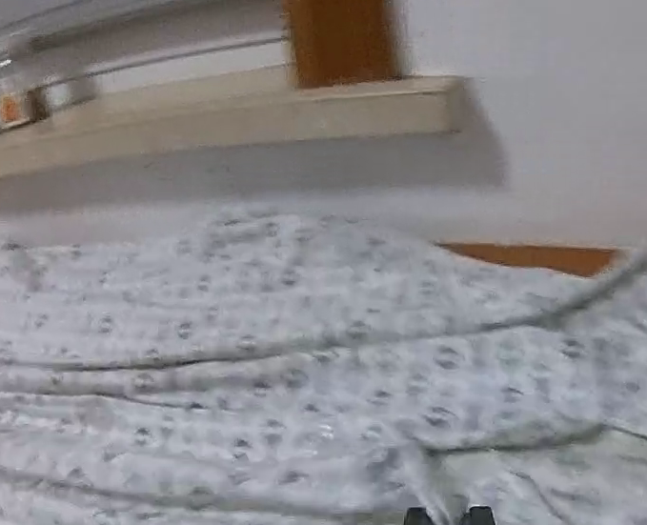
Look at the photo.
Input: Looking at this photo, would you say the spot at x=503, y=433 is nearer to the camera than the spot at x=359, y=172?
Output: yes
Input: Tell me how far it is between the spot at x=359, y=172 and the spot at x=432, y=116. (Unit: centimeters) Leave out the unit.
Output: 8.8
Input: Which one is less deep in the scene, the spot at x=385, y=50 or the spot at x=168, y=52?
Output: spot at x=385, y=50
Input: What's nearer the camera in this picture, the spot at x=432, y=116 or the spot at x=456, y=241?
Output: spot at x=432, y=116
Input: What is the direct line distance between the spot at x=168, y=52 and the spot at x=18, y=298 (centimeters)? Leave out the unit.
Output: 25.5
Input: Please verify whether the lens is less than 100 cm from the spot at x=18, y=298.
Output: yes
